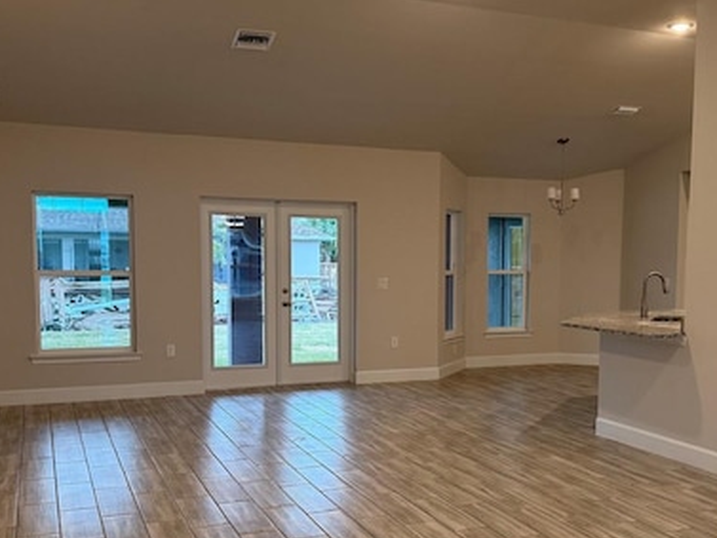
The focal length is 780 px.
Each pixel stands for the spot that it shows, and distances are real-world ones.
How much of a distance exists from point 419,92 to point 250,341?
10.2ft

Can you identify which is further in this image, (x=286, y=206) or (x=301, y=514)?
(x=286, y=206)

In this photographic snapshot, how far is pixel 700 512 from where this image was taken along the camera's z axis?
3.93 meters

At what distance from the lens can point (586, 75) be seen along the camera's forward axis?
6.83m

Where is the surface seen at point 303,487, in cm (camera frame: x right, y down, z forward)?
(-32, 128, 455)

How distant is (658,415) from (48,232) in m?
5.62

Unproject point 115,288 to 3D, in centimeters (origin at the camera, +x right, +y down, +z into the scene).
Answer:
(-230, 19, 773)

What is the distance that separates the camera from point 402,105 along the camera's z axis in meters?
7.40

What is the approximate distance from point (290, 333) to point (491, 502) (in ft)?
14.8

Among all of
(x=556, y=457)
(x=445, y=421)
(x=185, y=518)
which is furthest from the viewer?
(x=445, y=421)

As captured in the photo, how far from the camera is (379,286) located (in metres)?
8.49

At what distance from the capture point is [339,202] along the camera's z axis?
331 inches

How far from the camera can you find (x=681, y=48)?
6.30 meters

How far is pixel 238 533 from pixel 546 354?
7.01m

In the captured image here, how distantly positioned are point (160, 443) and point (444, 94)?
3.87 metres

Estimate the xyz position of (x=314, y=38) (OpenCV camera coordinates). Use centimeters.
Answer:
(-31, -170, 602)

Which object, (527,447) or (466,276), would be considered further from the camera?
(466,276)

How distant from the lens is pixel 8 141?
7339 mm

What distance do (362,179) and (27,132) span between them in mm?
3155

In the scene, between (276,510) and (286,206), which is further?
(286,206)

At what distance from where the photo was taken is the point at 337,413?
6.83 m

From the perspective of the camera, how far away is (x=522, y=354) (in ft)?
32.7

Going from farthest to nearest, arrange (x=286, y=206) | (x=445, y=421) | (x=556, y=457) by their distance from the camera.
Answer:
(x=286, y=206), (x=445, y=421), (x=556, y=457)
